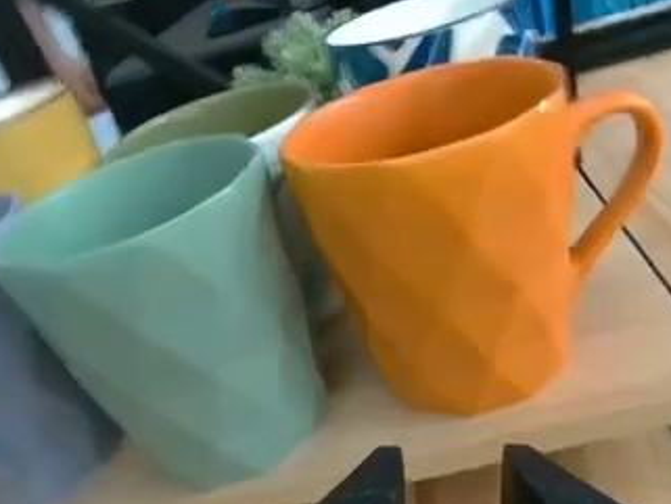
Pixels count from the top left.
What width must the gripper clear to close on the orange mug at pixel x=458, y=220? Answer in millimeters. 115 mm.
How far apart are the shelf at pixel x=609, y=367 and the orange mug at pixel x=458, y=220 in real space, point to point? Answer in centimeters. 8.8 cm.
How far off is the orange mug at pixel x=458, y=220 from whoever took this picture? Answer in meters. 0.184 m.
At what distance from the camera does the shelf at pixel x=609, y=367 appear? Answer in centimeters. 23.7 cm.
